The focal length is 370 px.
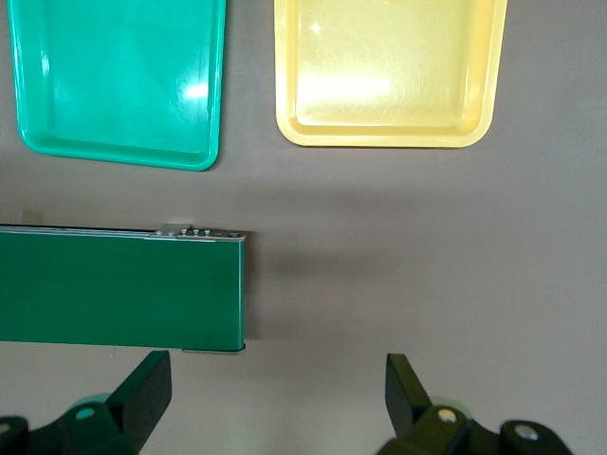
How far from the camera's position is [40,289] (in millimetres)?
459

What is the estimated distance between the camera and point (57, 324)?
46.9 cm

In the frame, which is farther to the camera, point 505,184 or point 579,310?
point 579,310

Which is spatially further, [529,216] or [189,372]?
[189,372]

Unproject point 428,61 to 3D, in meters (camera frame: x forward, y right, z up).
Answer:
(0.454, 0.152, 0.210)

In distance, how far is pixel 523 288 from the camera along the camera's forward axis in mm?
528

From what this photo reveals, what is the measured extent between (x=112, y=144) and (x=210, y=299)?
242 millimetres

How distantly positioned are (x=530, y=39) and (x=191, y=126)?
44.0 cm

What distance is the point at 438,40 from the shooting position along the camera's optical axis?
449 millimetres

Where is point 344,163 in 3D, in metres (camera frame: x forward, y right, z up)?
(0.488, 0.051, 0.087)

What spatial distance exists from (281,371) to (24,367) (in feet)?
1.321

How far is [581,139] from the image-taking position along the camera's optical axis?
477mm

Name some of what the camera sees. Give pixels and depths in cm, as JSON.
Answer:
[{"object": "yellow tray", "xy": [384, 71], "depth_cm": 45.8}, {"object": "green tray", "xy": [119, 81], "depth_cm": 46.5}]

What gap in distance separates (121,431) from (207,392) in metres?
0.514

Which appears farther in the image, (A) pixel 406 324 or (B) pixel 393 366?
(A) pixel 406 324

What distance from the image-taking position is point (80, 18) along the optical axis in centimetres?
44.9

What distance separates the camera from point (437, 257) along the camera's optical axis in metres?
0.518

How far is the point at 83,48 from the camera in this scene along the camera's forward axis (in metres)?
0.457
